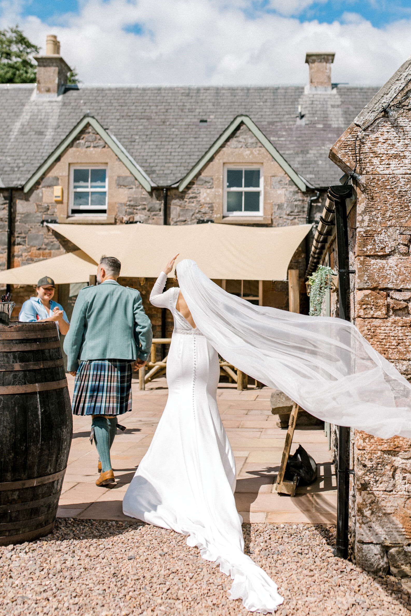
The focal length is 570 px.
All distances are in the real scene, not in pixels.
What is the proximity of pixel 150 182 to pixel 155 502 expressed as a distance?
9.97 meters

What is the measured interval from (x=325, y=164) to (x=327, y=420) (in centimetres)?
1103

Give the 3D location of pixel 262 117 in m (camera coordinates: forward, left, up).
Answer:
(14.51, -1.47, 4.91)

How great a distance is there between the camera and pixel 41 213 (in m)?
13.1

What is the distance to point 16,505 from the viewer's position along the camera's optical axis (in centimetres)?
321

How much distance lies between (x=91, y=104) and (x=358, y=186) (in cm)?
1328

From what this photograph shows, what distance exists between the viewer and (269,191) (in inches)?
503

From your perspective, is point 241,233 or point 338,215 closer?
point 338,215

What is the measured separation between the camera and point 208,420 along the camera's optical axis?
156 inches

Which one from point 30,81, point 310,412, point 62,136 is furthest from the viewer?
point 30,81

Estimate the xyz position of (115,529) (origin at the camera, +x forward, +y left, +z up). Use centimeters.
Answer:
(362, 58, -141)

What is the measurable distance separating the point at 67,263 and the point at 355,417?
977 centimetres

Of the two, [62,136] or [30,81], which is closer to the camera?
[62,136]

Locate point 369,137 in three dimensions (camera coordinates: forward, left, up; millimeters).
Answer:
(3235, -944, 982)

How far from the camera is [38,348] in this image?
11.0 feet

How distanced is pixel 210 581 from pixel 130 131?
507 inches

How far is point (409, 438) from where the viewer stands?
9.85 ft

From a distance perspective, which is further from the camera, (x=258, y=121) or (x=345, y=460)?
(x=258, y=121)

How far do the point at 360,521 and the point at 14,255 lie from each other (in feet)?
37.6

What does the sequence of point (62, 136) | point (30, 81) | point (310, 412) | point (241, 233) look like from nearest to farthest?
1. point (310, 412)
2. point (241, 233)
3. point (62, 136)
4. point (30, 81)

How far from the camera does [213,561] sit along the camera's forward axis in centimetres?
315

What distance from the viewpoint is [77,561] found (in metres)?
3.11

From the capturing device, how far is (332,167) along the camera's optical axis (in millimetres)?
13075
